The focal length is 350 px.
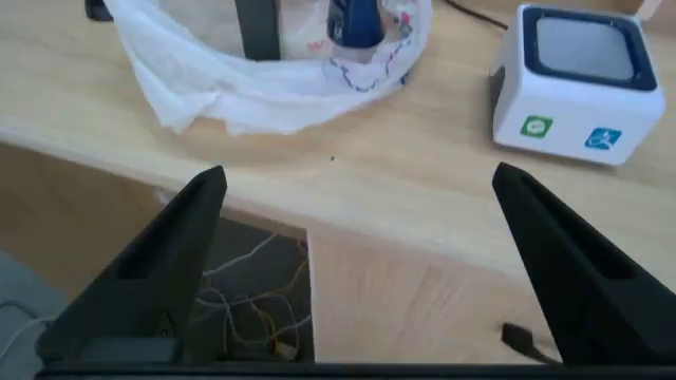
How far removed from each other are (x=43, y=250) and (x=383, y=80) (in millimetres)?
1026

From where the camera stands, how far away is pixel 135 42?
255 millimetres

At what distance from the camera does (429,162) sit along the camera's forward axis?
0.270 m

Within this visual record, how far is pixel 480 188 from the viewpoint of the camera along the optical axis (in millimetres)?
257

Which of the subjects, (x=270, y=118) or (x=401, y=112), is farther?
(x=401, y=112)

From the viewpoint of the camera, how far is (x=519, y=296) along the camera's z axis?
0.814ft

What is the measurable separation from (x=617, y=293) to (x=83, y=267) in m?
1.261

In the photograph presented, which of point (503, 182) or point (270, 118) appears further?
point (270, 118)

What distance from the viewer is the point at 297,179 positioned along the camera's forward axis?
0.841ft

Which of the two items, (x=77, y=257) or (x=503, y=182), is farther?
(x=77, y=257)

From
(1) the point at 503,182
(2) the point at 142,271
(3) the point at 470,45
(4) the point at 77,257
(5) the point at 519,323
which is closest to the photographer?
(2) the point at 142,271

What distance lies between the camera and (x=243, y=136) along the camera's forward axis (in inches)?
10.92

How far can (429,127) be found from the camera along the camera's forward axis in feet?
0.958

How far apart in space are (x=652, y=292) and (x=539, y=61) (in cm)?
22.8

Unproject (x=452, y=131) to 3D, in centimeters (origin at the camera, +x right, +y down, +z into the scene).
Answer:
(9.7, -4.9, 29.0)

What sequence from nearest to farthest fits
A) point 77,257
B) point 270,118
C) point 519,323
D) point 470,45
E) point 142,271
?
point 142,271, point 270,118, point 519,323, point 470,45, point 77,257

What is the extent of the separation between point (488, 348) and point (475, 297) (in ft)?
0.433

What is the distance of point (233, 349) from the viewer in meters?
1.061

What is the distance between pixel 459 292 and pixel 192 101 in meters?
0.251

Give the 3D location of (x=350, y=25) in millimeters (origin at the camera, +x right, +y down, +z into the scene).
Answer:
(12, -145, 302)

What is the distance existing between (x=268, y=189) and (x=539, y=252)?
19.0cm

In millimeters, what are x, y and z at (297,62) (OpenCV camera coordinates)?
(-34, -111, 299)

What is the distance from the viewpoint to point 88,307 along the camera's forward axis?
6.6 centimetres
